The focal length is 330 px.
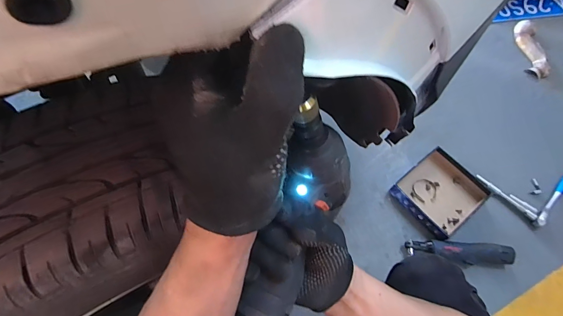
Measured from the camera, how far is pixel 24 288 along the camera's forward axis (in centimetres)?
25.1

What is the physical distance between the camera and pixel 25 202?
0.271 metres

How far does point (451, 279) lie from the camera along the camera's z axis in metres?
0.427

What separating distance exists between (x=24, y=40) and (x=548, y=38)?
5.458 feet

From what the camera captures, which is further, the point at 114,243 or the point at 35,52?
the point at 114,243

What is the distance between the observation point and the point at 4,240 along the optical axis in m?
0.259

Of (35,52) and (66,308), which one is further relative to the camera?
(66,308)

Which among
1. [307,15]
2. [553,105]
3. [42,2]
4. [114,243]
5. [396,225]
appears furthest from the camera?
[553,105]

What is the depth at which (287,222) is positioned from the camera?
28.2 cm

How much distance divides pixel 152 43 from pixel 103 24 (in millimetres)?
19

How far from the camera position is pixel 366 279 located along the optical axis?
0.354 m

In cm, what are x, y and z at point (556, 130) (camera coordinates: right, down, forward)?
(95.0, -9.4, 113.5)

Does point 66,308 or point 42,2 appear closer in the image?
point 42,2

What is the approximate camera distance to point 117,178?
28.6cm

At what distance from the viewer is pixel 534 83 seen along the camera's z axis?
3.922 feet

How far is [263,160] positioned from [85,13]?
0.091 meters

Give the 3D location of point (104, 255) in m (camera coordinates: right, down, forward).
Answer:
(-0.144, 0.080, 0.265)

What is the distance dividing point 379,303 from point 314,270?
0.087m

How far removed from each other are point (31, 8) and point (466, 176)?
1.096 meters

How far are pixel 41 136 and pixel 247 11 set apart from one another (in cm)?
26.7

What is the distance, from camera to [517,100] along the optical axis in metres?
1.201

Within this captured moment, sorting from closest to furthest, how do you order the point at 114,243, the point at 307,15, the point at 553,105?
the point at 307,15
the point at 114,243
the point at 553,105

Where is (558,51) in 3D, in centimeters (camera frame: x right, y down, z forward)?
(104.4, -40.2, 123.7)
